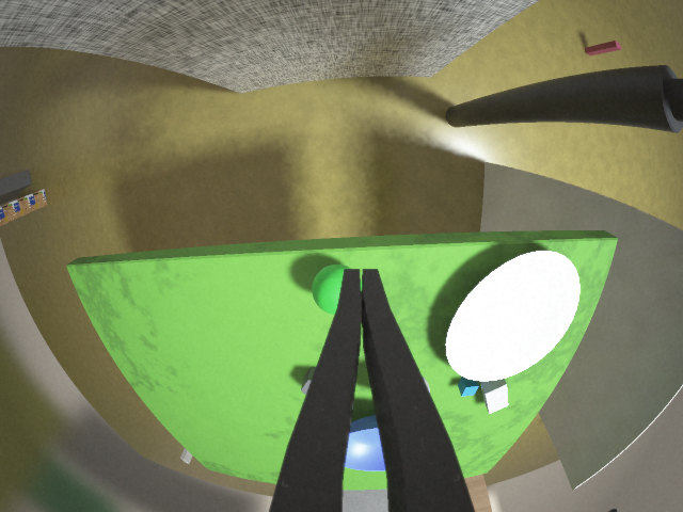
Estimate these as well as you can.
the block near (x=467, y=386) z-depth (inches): 10
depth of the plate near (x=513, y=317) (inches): 9
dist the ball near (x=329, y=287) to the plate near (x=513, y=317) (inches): 8
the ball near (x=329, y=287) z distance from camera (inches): 7
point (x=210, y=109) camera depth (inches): 36
